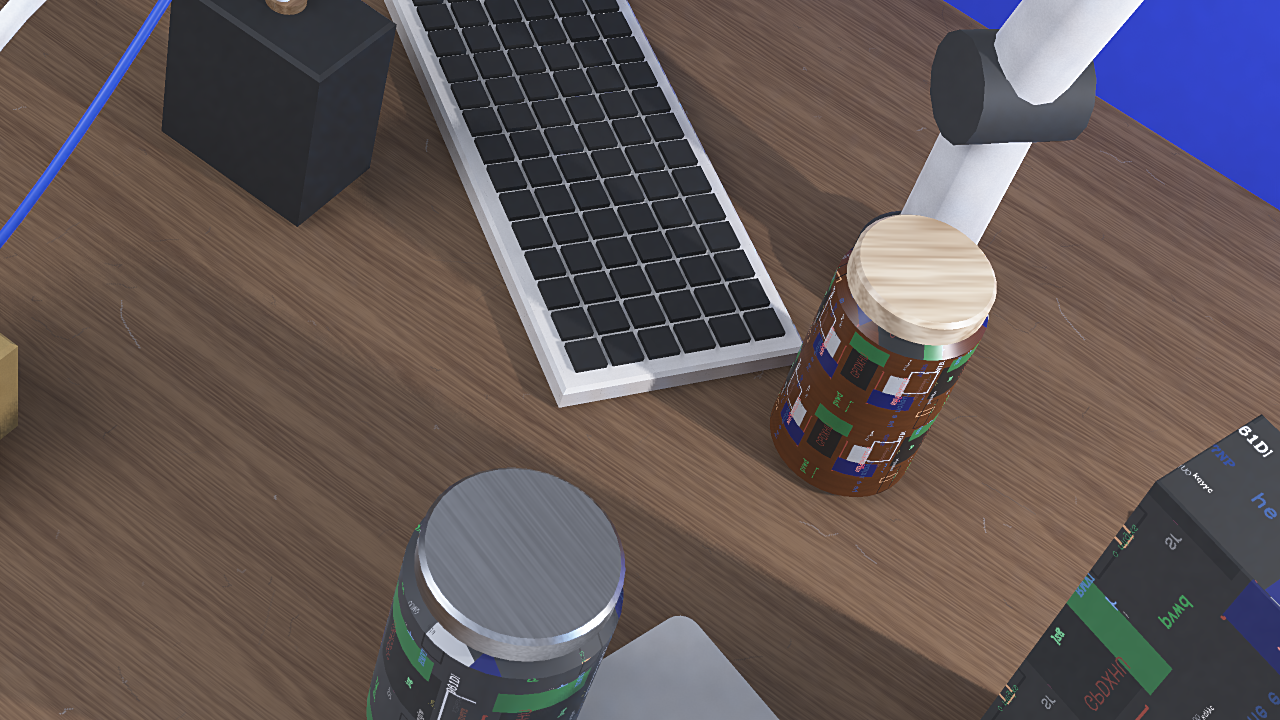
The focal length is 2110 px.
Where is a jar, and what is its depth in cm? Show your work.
Pixel: (501, 603)
Opposite edges: (398, 580), (611, 636)
Size in the image = sqrt((611 - 398)^2 + (636 - 580)^2) = 220 px
Real size ≈ 8.2 cm
Depth = focal length * real size / size in the image = 2110 * 8.2 / 220 = 78.6 cm
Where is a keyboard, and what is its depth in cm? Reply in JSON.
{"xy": [594, 196], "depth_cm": 105.4}
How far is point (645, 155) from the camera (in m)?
1.079
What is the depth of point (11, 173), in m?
1.000
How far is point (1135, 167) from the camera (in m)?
1.186
